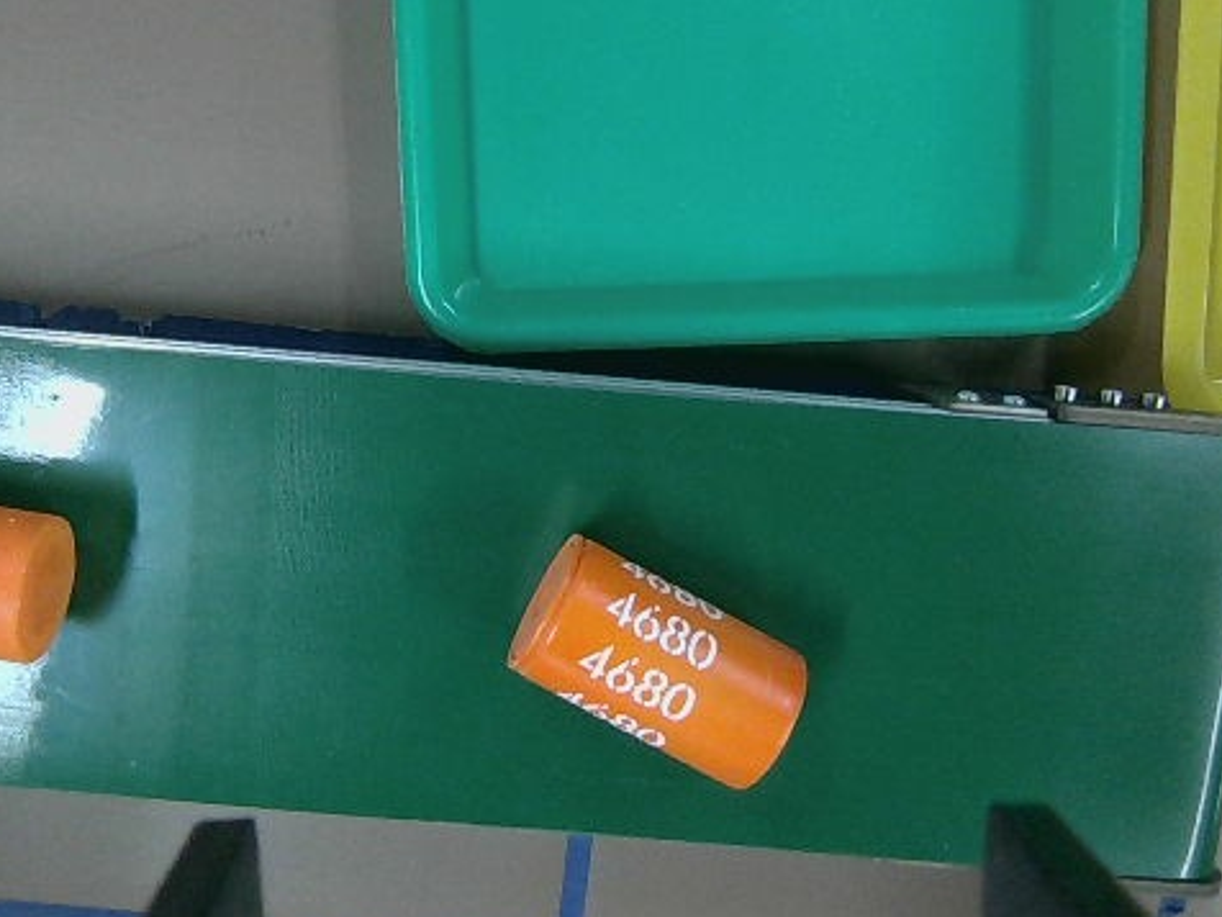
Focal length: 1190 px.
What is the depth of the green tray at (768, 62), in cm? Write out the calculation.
Physical span ≈ 25.0 cm
Opposite edges: (399, 70), (1143, 70)
Span in the image = 1143 − 399 = 744 px
Distance from the camera = focal length × physical span / span in the image = 1190 × 25.0 / 744 = 40.0 cm
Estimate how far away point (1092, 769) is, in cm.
39.3
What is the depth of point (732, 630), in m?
0.368
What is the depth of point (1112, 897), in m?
0.120
